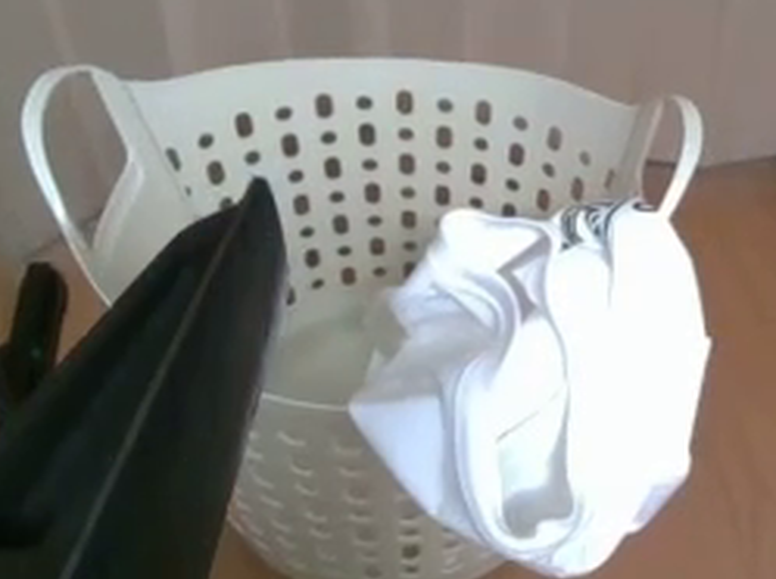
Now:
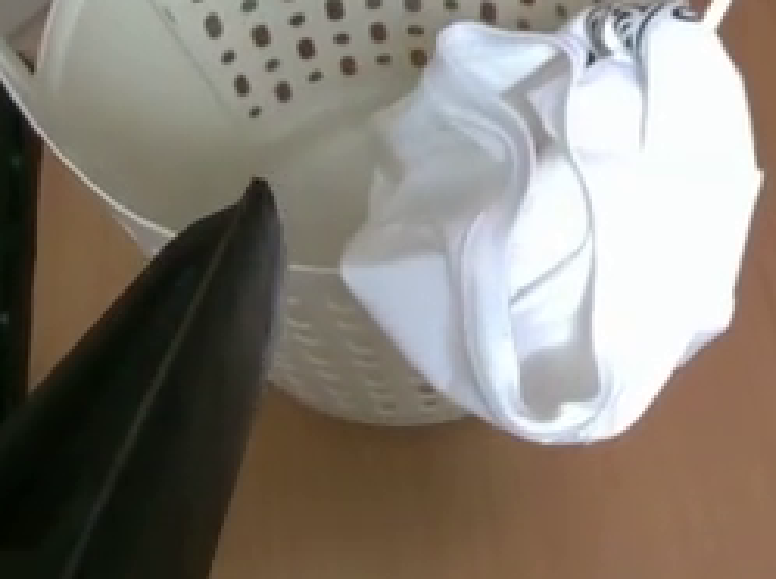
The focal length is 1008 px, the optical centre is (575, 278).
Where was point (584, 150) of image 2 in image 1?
[561, 315]
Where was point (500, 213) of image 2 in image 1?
[489, 359]
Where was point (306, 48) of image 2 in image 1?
[313, 257]
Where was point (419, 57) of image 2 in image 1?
[411, 265]
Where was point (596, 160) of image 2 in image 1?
[571, 323]
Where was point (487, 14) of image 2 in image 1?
hidden
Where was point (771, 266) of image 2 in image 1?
[726, 458]
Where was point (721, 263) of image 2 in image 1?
[677, 416]
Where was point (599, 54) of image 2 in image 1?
[572, 242]
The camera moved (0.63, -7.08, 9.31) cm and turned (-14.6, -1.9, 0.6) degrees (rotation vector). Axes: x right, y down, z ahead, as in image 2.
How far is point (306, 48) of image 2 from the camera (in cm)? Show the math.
In image 1: (313, 257)
Lens distortion: small
Corrected for the turn = (313, 257) rotated by (14.6, 1.9, -0.6) degrees = (338, -3)
Shift in y = -3 − 48 = -51 px
Pixels from centre = -3 − 278 = -281 px
Depth = (focal length × move down − pixels from centre × move ahead) / shift = (1008 × (-7.08) − (-281) × 9.31) / (-51) = (-7136.64 − (-2616.11)) / (-51) = -4520.53 / (-51) = 88.6 cm
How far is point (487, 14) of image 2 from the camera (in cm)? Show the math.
In image 1: hidden, so can't triangulate
Depth ≈ 88.9 cm
